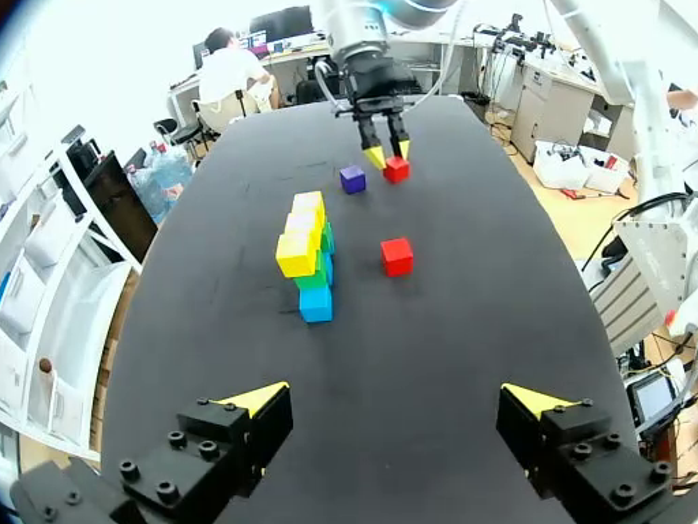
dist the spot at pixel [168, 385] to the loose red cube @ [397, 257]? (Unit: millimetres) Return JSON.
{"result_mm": 327}

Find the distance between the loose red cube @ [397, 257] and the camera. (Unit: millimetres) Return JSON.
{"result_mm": 320}

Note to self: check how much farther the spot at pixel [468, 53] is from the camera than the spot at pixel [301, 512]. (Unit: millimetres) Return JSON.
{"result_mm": 1923}

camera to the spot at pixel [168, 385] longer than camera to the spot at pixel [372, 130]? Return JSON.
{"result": false}

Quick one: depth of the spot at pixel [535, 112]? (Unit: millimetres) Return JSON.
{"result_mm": 1513}

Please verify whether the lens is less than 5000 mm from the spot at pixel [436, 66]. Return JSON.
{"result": true}

